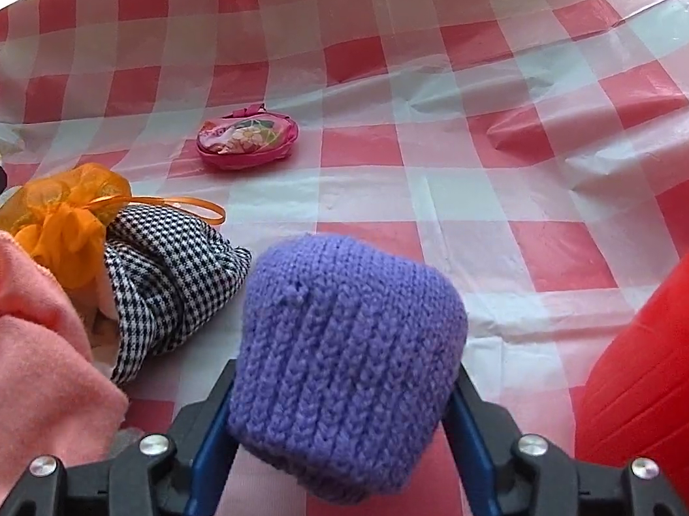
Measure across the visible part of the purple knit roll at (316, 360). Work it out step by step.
Real span ≈ 5.3 cm
Endpoints: (242, 334), (444, 407)
Span in the image = √((444 - 242)² + (407 - 334)²) = 215 px
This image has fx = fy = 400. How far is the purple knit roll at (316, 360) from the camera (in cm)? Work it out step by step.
Distance from the camera = focal length · real span / span in the image = 400 · 5.3 / 215 = 9.9 cm
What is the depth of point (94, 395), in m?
0.093
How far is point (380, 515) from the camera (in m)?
0.121
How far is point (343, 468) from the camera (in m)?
0.080
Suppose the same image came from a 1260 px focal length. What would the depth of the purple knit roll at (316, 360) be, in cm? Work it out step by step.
Distance from the camera = focal length · real span / span in the image = 1260 · 5.3 / 215 = 31.1 cm
